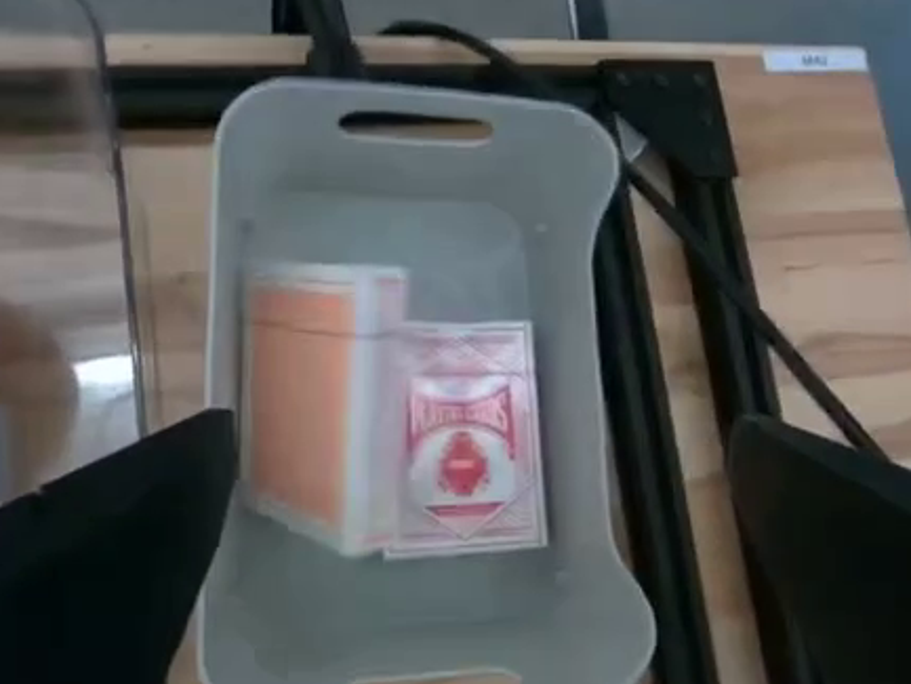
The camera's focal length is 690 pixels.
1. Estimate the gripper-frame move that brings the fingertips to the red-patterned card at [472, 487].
Right 0.6 centimetres, down 9.3 centimetres, forward 12.5 centimetres.
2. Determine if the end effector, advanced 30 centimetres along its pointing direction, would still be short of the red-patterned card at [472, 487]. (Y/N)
N.
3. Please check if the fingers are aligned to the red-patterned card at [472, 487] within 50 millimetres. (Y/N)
N.
